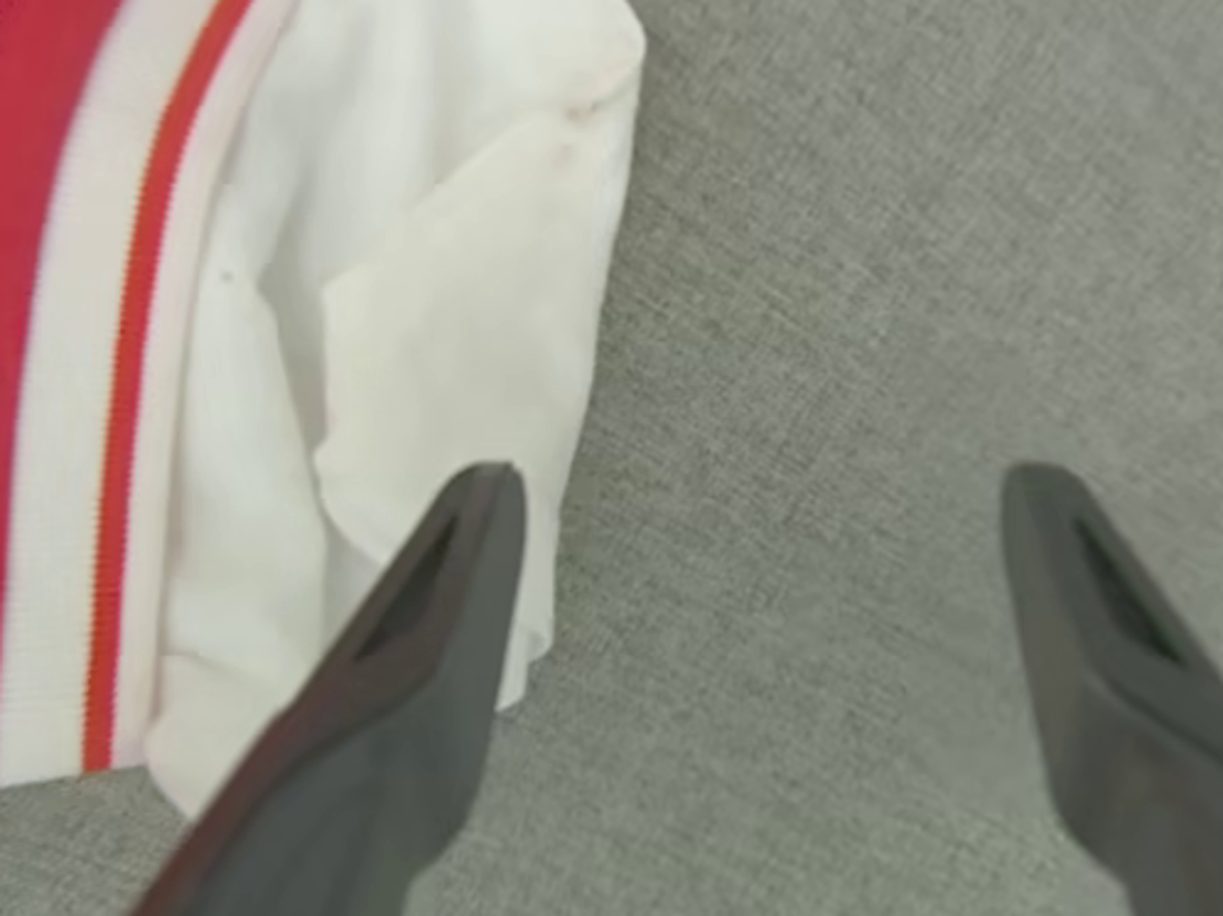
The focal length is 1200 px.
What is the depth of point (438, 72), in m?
0.167
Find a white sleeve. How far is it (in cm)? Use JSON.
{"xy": [426, 173], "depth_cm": 16.8}
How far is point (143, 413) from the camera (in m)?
0.159
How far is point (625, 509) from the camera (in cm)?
19.0
